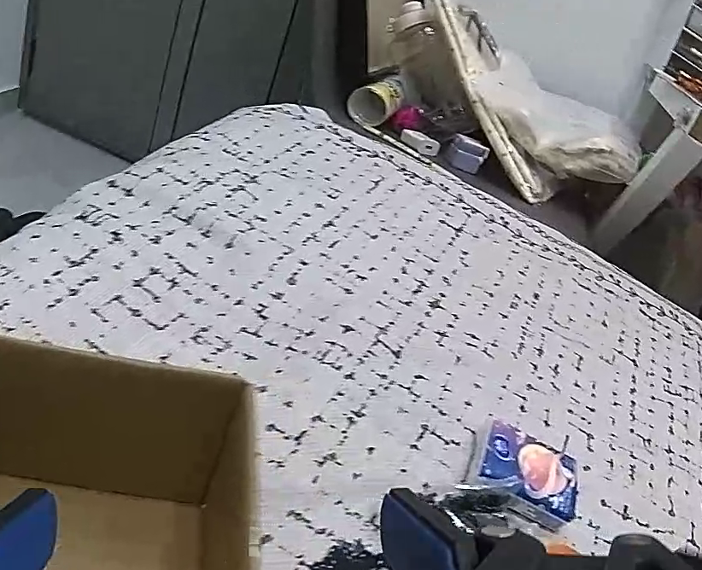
Say whether the spot at pixel 262,43 sits closer to the lens than the spot at pixel 406,382 does.
No
distance camera the spot at pixel 635,526
I need it in millimetres.
386
Calculate the distance from the spot at pixel 635,526 to the spot at pixel 406,382. I need it in millimetres.
194
What is the depth value of the spot at pixel 551,515 (millimetres)?
360
In terms of distance from the camera, by what margin does the spot at pixel 363,66 exceed the spot at pixel 473,397 (millimetres)?
446
At what distance from the camera does the spot at pixel 330,390 appear (millimetres)?
400
